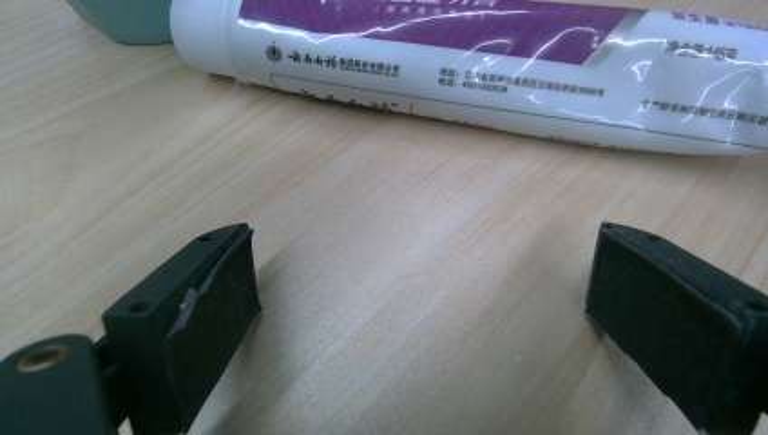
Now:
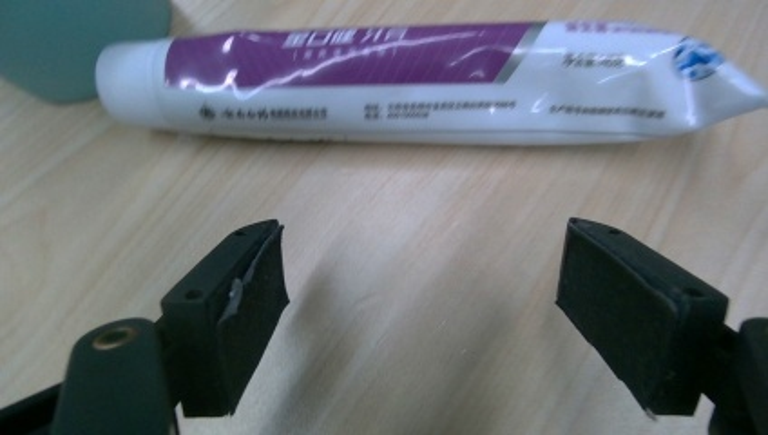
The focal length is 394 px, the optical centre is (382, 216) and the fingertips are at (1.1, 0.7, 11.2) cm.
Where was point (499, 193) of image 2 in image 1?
[571, 192]
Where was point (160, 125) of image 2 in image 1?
[221, 65]
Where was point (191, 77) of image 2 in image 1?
[266, 15]
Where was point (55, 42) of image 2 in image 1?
out of view
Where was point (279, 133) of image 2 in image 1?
[342, 91]
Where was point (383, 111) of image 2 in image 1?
[459, 77]
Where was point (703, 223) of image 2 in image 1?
out of view
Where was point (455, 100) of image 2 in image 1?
[538, 78]
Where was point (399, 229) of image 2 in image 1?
[455, 210]
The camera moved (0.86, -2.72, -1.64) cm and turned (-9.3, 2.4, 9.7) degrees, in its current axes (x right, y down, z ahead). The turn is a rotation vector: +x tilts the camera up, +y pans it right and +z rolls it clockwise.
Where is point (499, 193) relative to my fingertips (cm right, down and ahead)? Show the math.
Match in image 1: (571, 192)
Lens distortion: small
Without the rotation = (571, 192) rotated by (9.3, -2.4, -9.7) degrees = (544, 97)
Disparity in y = 97 - 193 = -96 px
Pixels from centre = 97 - 216 = -119 px
Depth = (focal length × move down - pixels from centre × move ahead) / disparity = (394 × (-2.72) - (-119) × (-1.64)) / (-96) = (-1071.68 - 195.16) / (-96) = -1266.84 / (-96) = 13.2 cm
Right of the camera = (x - centre x) × depth / focal length = (499 - 382) × 13.2 / 394 = 3.9 cm
Down from the camera = (y - centre y) × depth / focal length = (193 - 216) × 13.2 / 394 = -0.8 cm
Offset = (right, down, depth) - fingertips = (3.9, -0.8, 13.2) - (1.1, 0.7, 11.2) = (2.8, -1.5, 2.0) cm
Between the fingers? no
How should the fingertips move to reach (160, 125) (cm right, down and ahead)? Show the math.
Match in image 1: (221, 65)
Lens distortion: small
Without the rotation = (221, 65) rotated by (9.3, -2.4, -9.7) degrees = (157, 17)
Disparity in y = 17 - 125 = -108 px
Pixels from centre = 17 - 216 = -199 px
Depth = (focal length × move down - pixels from centre × move ahead) / disparity = (394 × (-2.72) - (-199) × (-1.64)) / (-108) = (-1071.68 - 326.36) / (-108) = -1398.04 / (-108) = 12.9 cm
Right of the camera = (x - centre x) × depth / focal length = (160 - 382) × 12.9 / 394 = -7.3 cm
Down from the camera = (y - centre y) × depth / focal length = (125 - 216) × 12.9 / 394 = -3.0 cm
Offset = (right, down, depth) - fingertips = (-7.3, -3.0, 12.9) - (1.1, 0.7, 11.2) = (-8.4, -3.7, 1.7) cm
Between the fingers? no
